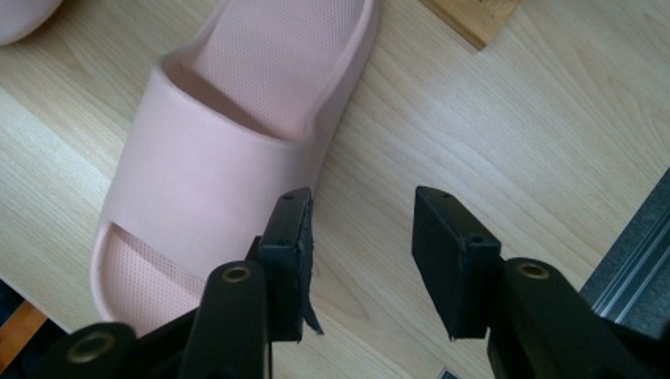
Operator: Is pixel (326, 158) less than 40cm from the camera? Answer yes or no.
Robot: yes
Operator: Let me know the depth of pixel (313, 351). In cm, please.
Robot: 21.1cm
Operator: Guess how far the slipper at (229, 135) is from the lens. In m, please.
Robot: 0.133m
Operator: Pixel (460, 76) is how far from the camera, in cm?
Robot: 23.0cm
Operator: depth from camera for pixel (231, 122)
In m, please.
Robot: 0.133m
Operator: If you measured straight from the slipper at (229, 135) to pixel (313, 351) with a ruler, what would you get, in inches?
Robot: 5.8in
